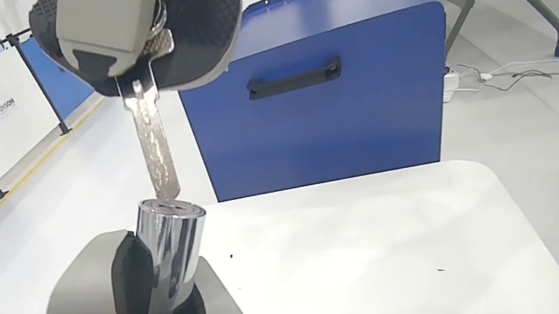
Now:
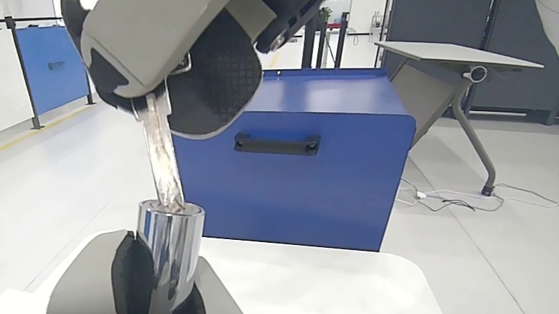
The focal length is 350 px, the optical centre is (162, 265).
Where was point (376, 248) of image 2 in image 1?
[436, 158]
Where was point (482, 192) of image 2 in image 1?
[556, 53]
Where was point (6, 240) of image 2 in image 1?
[66, 246]
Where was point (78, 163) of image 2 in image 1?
[112, 154]
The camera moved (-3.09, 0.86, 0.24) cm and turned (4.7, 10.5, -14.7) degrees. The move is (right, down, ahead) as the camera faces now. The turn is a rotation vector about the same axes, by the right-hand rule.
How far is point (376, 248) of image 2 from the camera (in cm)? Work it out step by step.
In image 1: (436, 158)
Lens distortion: too large to triangulate
Depth by eye ≈ 63.1 cm
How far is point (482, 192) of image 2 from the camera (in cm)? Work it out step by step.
In image 1: (556, 53)
Lens distortion: too large to triangulate
Depth by eye ≈ 207.7 cm
